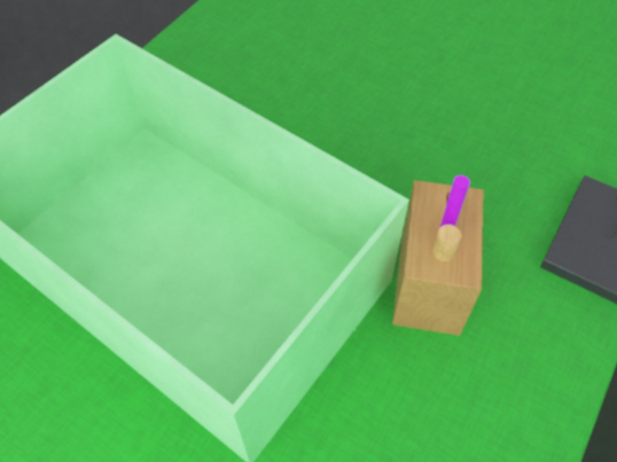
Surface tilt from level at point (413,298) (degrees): 90
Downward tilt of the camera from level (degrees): 57
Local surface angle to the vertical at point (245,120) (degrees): 1
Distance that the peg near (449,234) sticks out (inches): 1
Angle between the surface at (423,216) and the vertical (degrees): 90
